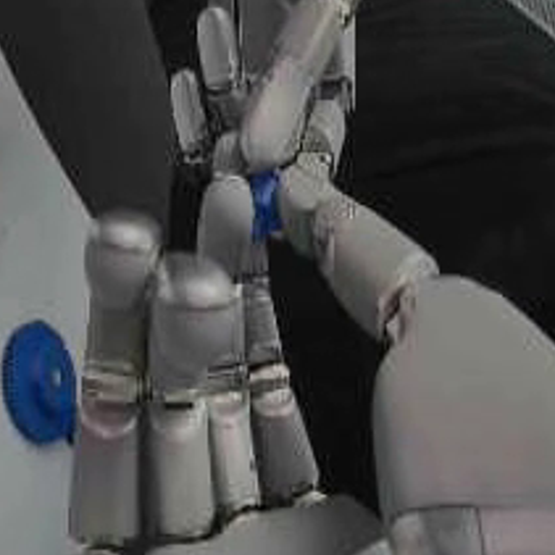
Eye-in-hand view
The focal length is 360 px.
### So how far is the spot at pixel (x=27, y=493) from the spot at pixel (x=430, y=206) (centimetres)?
The distance is about 87.8 centimetres.

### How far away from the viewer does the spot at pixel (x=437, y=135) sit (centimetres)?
Maybe 93.5 centimetres.

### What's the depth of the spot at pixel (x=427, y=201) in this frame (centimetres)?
83.1 centimetres, roughly.

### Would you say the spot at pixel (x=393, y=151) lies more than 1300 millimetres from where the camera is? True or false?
False.

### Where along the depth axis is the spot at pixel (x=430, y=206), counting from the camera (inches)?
About 32.4 inches from the camera.

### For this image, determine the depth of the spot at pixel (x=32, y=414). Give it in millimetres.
About 178 millimetres from the camera.

